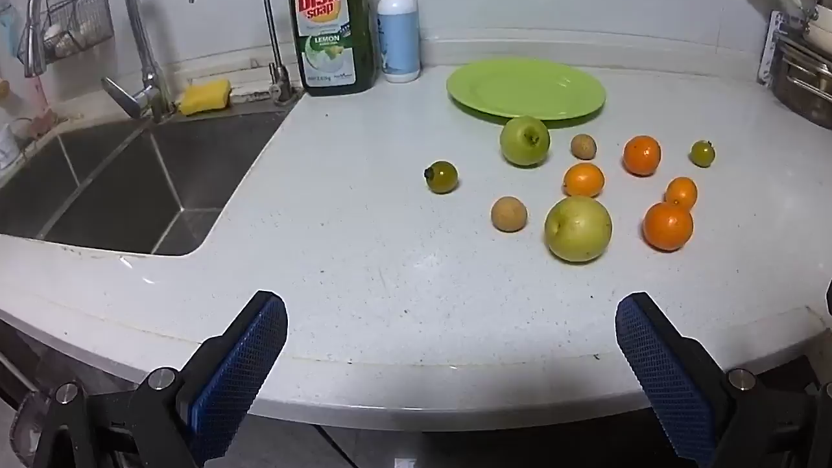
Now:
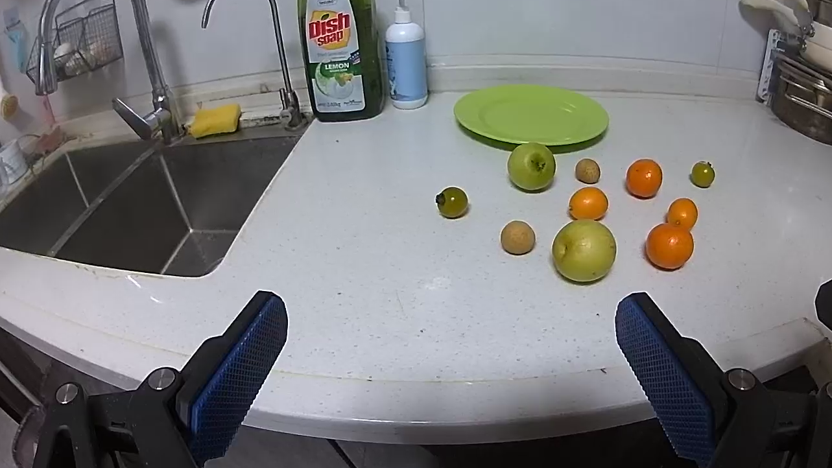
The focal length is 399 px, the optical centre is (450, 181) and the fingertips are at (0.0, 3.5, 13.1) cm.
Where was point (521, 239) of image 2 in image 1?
[512, 216]
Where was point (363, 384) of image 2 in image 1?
[342, 367]
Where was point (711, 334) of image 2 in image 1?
[711, 319]
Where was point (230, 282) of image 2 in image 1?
[213, 259]
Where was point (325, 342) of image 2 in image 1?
[304, 322]
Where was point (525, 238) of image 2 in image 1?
[516, 214]
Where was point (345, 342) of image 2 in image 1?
[326, 322]
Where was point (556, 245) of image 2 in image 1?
[549, 222]
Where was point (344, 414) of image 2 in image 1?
[323, 399]
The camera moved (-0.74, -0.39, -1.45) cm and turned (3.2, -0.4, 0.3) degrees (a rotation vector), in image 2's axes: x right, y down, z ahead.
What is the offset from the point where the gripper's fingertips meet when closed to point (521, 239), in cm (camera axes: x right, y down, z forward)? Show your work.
Same point in image 1: (512, 216)
Lens distortion: small
With the camera's turn undone = (512, 216) rotated by (-3.2, 0.4, -0.3) degrees = (516, 238)
Parallax in x = 516 - 521 = -5 px, too small to triangulate
Estimated depth ≈ 32.5 cm
Right of the camera = (x - centre x) · depth / focal length = (521 - 450) · 32.5 / 399 = 5.8 cm
Down from the camera = (y - centre y) · depth / focal length = (239 - 181) · 32.5 / 399 = 4.7 cm
From the fingertips = (right, down, depth) - fingertips = (5.8, 4.7, 32.5) - (0.0, 3.5, 13.1) = (5.8, 1.2, 19.4) cm
Between the fingers? no
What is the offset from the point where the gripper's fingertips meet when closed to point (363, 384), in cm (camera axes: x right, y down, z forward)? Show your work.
Same point in image 1: (342, 367)
Lens distortion: significant, but it mostly cancels in the depth
With the camera's turn undone = (342, 367) rotated by (-3.2, 0.4, -0.3) degrees = (343, 395)
Parallax in x = 343 - 363 = -20 px
Pixels from centre = 343 - 450 = -107 px
Depth = (focal length · move right - pixels from centre · move ahead) / parallax = (399 · (-0.74) - (-107) · (-1.45)) / (-20) = (-295.26 - 155.15) / (-20) = -450.41 / (-20) = 22.5 cm
Right of the camera ≈ -5.5 cm
Down from the camera ≈ 12.8 cm
From the fingertips = (right, down, depth) - fingertips = (-5.5, 12.8, 22.5) - (0.0, 3.5, 13.1) = (-5.5, 9.3, 9.4) cm
Between the fingers? no
